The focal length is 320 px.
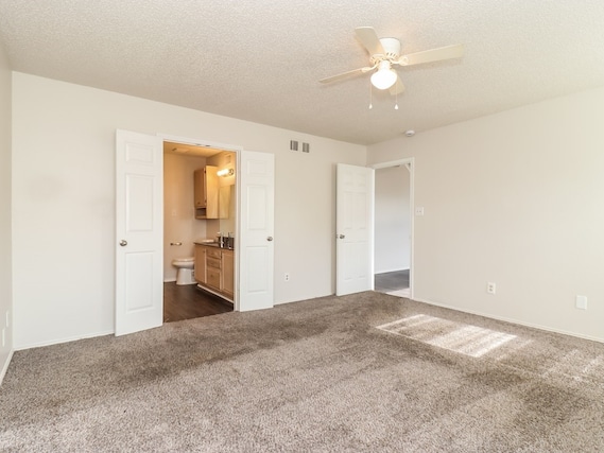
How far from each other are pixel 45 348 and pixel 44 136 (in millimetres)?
1943

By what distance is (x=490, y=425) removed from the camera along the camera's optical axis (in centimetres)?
186

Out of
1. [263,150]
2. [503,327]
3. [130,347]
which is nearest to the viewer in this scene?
[130,347]

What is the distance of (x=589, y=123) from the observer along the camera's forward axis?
3.26m

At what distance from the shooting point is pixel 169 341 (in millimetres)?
3112

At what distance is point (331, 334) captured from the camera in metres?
3.32

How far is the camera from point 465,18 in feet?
6.97

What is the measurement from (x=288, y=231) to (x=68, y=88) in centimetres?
296

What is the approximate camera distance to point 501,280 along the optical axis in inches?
153

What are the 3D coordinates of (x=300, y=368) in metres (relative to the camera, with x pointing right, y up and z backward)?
(-0.01, -1.12, -2.55)

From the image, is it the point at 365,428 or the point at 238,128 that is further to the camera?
the point at 238,128

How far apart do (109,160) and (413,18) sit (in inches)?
119

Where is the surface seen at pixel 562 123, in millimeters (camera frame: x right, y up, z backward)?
(2712, 1076, -3427)

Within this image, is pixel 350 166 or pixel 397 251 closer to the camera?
pixel 350 166

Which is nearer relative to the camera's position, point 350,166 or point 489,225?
point 489,225

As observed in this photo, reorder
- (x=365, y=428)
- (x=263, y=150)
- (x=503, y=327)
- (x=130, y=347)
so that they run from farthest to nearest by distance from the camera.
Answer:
1. (x=263, y=150)
2. (x=503, y=327)
3. (x=130, y=347)
4. (x=365, y=428)

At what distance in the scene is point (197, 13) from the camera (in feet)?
6.80

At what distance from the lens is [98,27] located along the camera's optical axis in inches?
87.3

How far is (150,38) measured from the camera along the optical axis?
2358 millimetres

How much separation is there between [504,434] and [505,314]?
2434 mm

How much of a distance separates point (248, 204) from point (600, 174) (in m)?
3.76

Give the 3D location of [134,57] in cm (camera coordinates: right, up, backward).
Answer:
(-138, 138, -263)

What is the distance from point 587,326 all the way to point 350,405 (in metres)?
2.83
